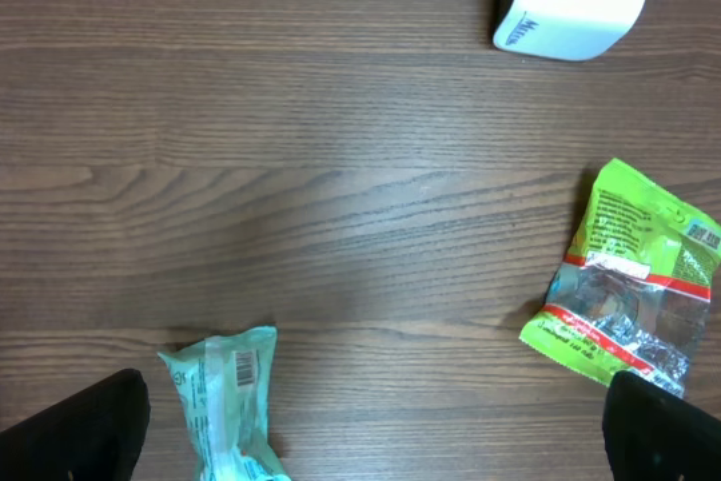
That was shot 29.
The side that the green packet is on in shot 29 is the right.
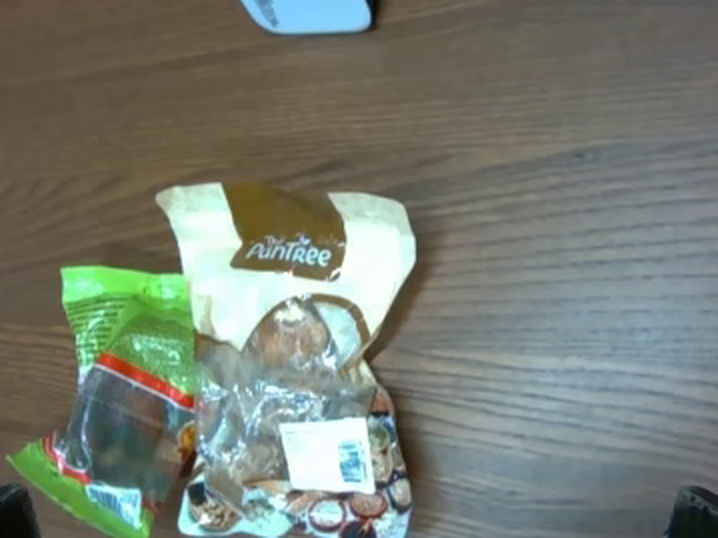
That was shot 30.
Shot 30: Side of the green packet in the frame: left.
